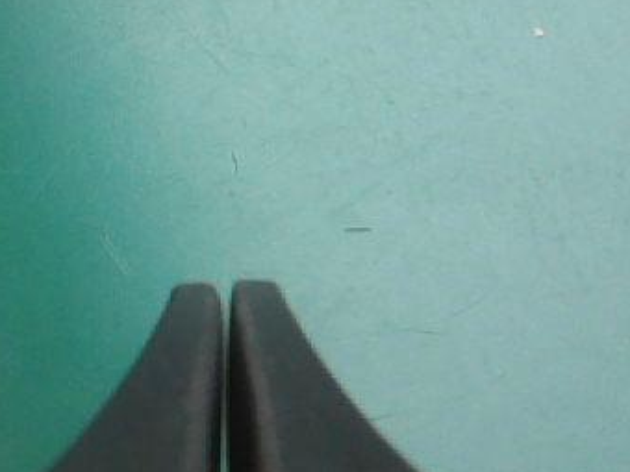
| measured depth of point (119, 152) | 340 mm |
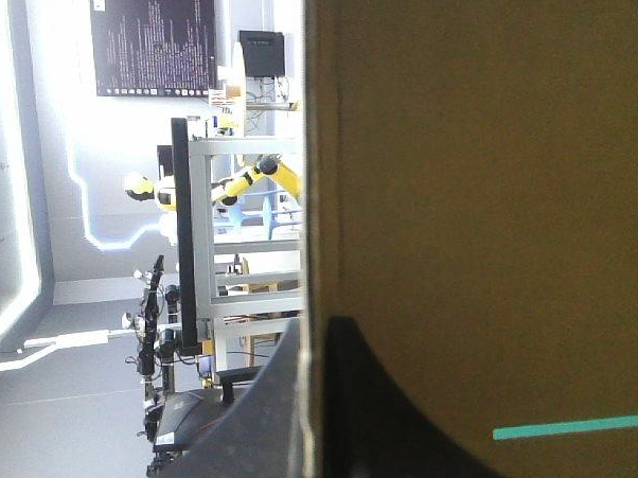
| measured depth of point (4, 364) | 2299 mm |
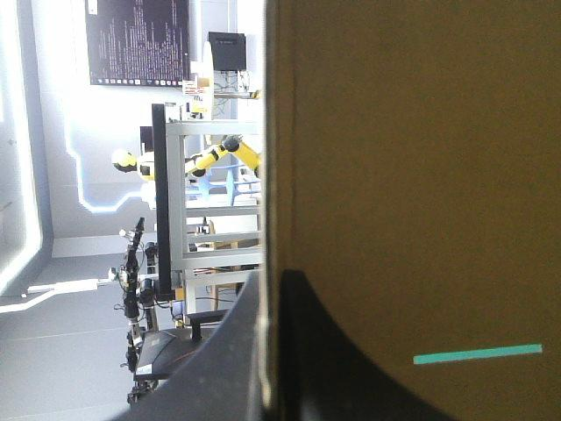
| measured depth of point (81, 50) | 5007 mm |
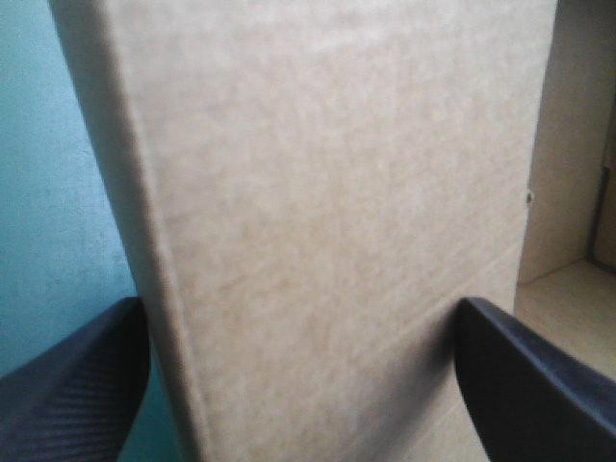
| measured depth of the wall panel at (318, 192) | 79 mm |
